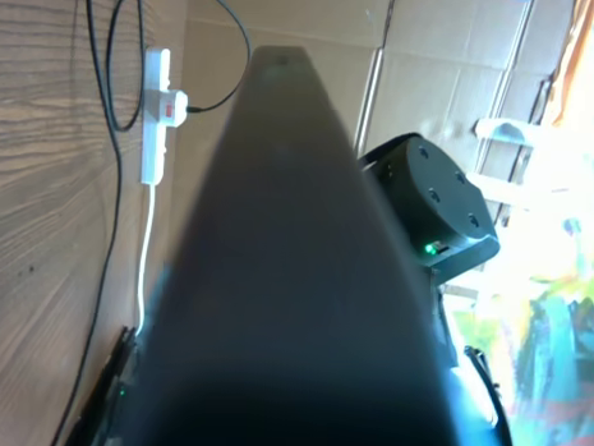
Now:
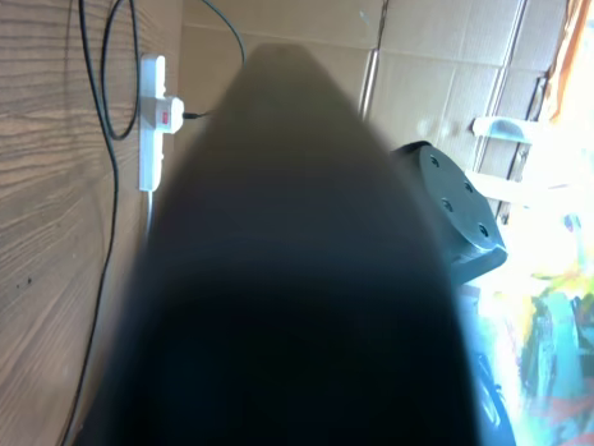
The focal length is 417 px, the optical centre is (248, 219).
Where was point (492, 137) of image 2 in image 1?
[494, 139]
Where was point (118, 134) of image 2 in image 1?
[121, 126]
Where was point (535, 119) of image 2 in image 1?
[538, 122]
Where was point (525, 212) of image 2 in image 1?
[525, 215]
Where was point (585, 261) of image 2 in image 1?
[584, 265]
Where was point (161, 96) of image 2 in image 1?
[165, 89]
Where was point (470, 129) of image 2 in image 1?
[473, 131]
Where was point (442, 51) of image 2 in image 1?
[447, 52]
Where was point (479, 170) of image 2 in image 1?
[481, 172]
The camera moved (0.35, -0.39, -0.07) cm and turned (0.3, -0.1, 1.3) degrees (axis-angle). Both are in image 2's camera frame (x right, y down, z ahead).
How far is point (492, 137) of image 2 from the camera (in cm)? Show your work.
In image 1: (494, 139)
Lens distortion: small
Without the rotation = (494, 139) rotated by (-0.3, 0.1, -1.3) degrees = (493, 136)
Shift in x = 493 − 492 = 1 px, too small to triangulate
Depth ≈ 100.5 cm
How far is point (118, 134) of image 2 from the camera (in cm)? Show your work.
In image 1: (121, 126)
Lens distortion: small
Without the rotation = (121, 126) rotated by (-0.3, 0.1, -1.3) degrees = (120, 131)
Shift in y = 131 − 134 = -3 px, too small to triangulate
Depth ≈ 51.2 cm
